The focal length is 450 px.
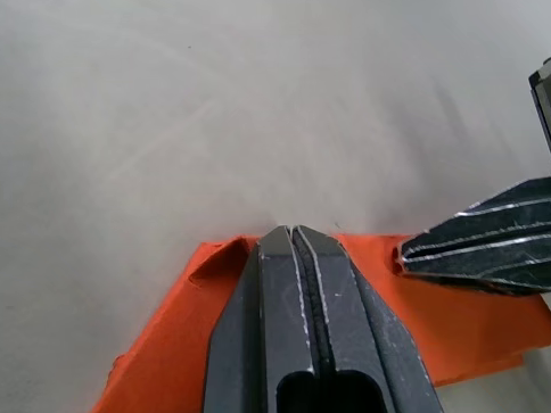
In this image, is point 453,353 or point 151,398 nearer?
point 151,398

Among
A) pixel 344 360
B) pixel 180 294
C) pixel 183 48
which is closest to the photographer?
pixel 344 360

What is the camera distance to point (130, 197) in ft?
0.297

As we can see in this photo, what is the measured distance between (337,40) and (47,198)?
0.119 meters

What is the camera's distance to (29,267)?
74 millimetres

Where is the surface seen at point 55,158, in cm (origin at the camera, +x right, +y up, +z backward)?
(-4.3, 0.9, -8.5)

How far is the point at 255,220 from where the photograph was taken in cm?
10.7

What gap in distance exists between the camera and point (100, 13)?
0.107m

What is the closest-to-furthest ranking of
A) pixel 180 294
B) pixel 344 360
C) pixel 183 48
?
1. pixel 344 360
2. pixel 180 294
3. pixel 183 48

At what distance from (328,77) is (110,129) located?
0.261ft

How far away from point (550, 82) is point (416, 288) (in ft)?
0.336

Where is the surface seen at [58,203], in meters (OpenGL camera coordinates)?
(-0.040, 0.001, -0.082)

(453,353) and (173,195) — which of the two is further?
(453,353)

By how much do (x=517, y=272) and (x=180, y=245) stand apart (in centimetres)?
8.9

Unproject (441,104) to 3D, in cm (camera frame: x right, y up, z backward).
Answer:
(6.7, 4.2, -18.5)

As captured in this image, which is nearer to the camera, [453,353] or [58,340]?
[58,340]

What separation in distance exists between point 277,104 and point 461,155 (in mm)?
88

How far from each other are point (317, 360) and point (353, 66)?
12.3cm

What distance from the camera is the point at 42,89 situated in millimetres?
90

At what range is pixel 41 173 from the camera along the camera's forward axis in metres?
0.082

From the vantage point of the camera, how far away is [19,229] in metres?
0.076

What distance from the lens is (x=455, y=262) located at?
124mm

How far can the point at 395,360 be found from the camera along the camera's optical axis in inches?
2.50
